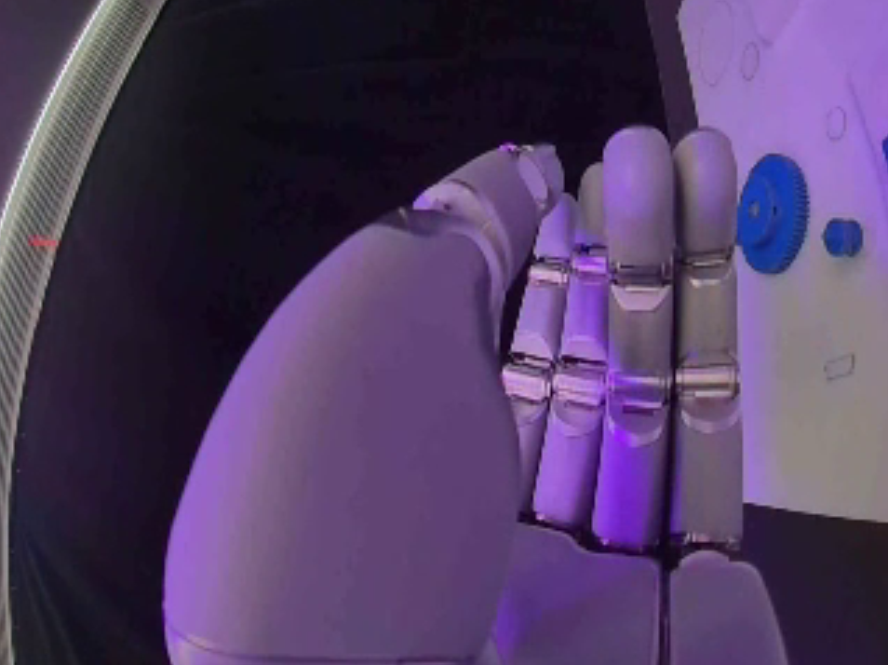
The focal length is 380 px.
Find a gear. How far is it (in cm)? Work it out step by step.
Pixel: (772, 216)
Edges: (773, 155), (773, 275)
Apparent span = 275 − 155 = 120 px
Physical span ≈ 5.8 cm
Distance from the camera = focal length × physical span ÷ apparent span = 380 × 5.8 ÷ 120 = 18.4 cm
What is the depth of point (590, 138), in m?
0.730
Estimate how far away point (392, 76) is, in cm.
80.2
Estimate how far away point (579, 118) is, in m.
0.739
